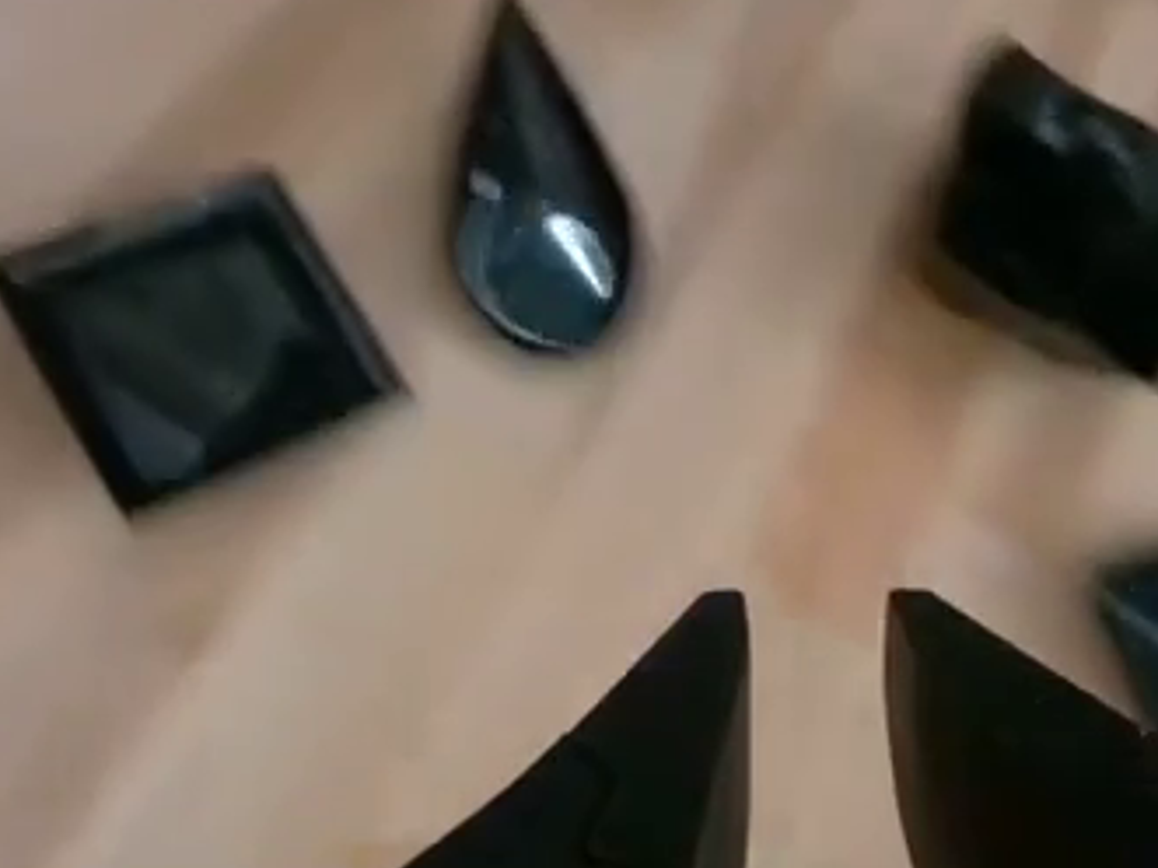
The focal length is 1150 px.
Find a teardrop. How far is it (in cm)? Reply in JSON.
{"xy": [537, 187], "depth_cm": 27.3}
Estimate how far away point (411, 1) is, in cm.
29.7
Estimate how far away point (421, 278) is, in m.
0.27
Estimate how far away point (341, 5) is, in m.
0.29
